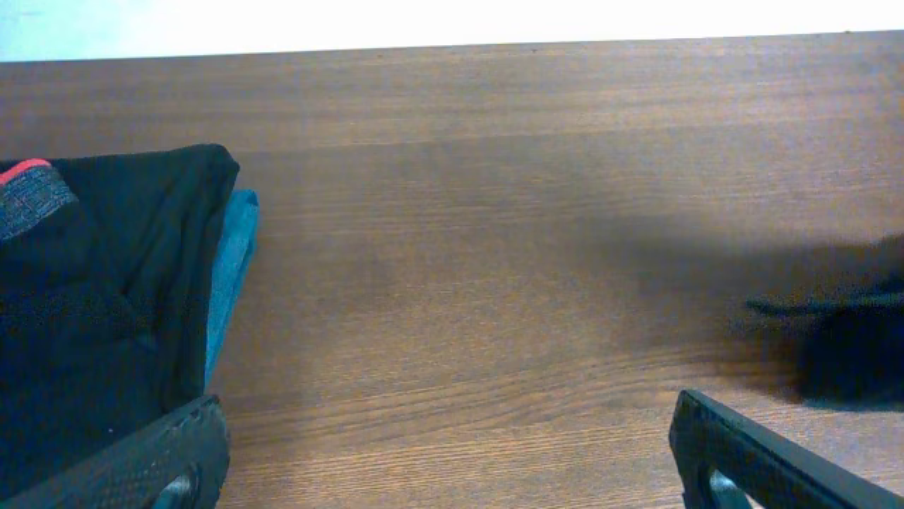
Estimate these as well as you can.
**Question:** By how much, and which way, is the cloth at [240, 224] off to the side of the gripper? Answer in centimetres.
**Answer:** left: 17.0 cm

**Question:** What is the depth gap between the gripper fingertips and the cloth at [240, 224], along the approach direction only? Answer in centimetres.
**Answer:** about 26.8 cm

**Question:** How far from the tips of my gripper is the black fabric at [105, 270]? Answer in centimetres.
**Answer:** about 27.8 cm

